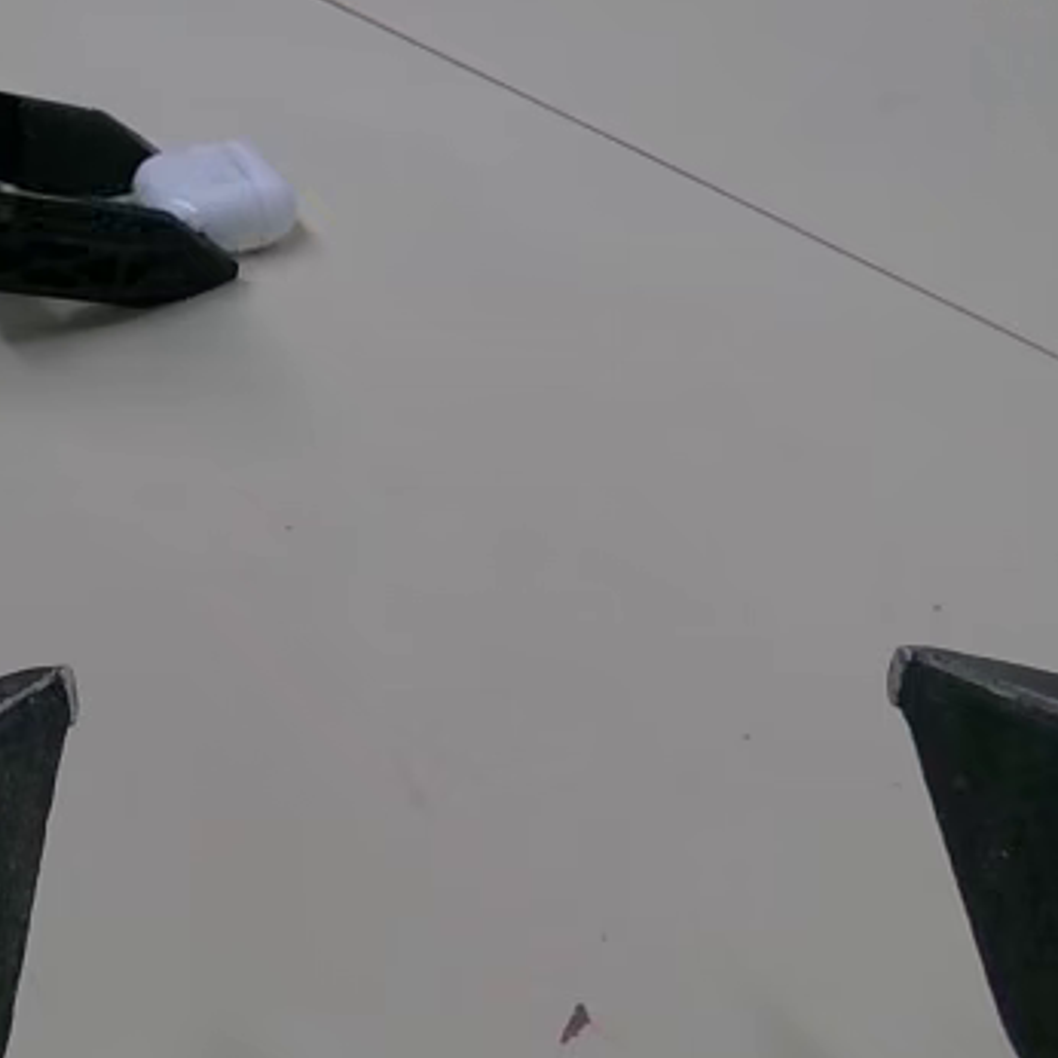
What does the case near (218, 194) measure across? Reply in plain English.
Approximately 4.8 cm.
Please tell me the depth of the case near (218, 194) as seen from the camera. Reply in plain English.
Maybe 35.1 cm.
